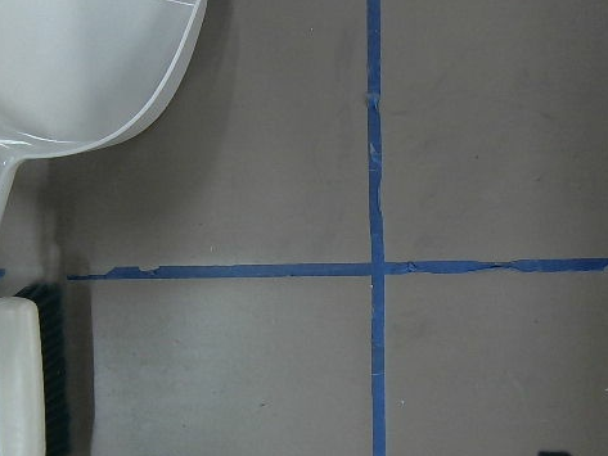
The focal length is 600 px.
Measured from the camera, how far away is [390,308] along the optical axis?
0.468 m

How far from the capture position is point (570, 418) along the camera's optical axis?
0.464 meters

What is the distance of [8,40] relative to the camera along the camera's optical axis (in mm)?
474

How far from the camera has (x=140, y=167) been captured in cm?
47.4

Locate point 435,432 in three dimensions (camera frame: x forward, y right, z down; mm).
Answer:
(471, 105, 163)

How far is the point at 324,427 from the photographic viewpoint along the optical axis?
476 millimetres

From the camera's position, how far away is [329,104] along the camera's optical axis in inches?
18.18

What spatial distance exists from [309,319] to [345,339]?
0.033m

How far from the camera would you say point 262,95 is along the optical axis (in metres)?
0.465

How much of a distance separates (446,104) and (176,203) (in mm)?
222

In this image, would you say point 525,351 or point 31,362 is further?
point 525,351

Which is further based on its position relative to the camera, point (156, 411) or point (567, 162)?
point (156, 411)

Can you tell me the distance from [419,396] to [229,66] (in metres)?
0.298

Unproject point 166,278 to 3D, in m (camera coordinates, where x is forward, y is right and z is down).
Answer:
(0.477, -0.110, 0.040)

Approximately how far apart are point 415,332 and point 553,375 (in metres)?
0.112

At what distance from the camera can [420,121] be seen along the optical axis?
1.503 ft

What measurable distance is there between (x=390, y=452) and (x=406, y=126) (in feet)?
0.850

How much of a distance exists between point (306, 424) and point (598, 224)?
27.5 centimetres

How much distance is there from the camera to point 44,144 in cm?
46.1

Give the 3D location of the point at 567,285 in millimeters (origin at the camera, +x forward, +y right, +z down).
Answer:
(458, 203, 45)
